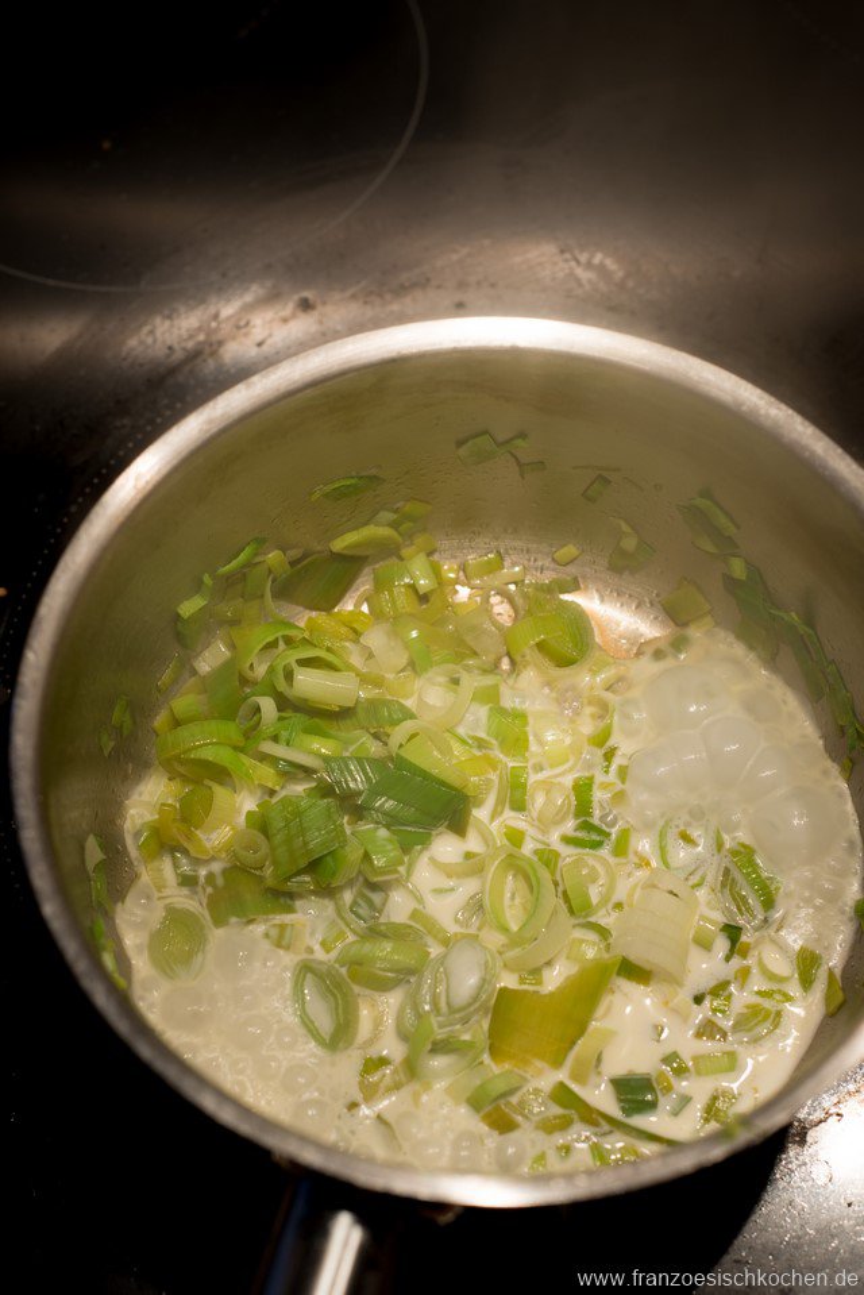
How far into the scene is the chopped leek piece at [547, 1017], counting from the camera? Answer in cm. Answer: Maybe 27.1 centimetres.
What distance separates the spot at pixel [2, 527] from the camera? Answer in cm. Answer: Around 31.9 centimetres.
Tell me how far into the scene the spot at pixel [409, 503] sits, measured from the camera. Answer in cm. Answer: About 32.2 centimetres from the camera.
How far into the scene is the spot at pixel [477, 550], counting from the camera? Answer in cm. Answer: Roughly 33.7 centimetres.
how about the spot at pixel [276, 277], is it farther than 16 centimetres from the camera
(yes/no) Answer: yes
